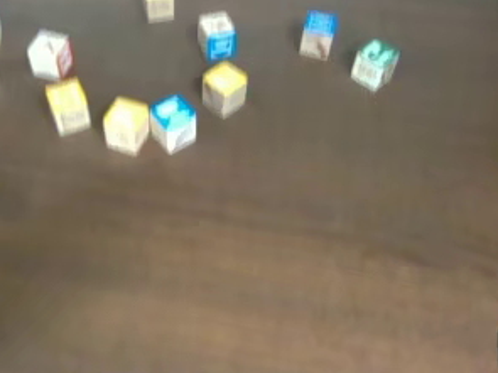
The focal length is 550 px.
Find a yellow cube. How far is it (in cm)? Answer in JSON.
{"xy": [66, 95], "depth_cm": 48.4}
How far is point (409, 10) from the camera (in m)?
0.624
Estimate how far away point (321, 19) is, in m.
0.556
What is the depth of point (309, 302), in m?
0.392
